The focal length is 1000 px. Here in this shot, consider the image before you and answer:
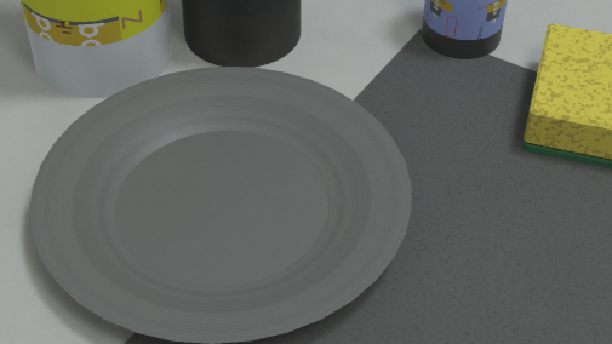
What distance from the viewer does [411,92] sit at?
0.602m

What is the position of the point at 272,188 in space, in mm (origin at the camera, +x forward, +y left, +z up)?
(539, 18, -9)

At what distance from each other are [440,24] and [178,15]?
17.4 centimetres

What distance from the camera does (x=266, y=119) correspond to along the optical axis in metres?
0.573

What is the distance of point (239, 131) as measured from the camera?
57.1 cm

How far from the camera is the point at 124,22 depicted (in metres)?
0.566

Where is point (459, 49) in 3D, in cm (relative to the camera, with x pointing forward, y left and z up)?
(62.0, -9.5, 7.6)

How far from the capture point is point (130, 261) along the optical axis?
0.500 m

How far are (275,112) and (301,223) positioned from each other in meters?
0.082

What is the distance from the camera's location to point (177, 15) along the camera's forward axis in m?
0.658

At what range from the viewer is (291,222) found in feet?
1.712

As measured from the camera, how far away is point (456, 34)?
2.011 feet

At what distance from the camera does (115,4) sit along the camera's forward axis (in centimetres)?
55.5

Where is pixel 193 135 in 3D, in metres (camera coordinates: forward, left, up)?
(0.568, 0.065, 0.021)
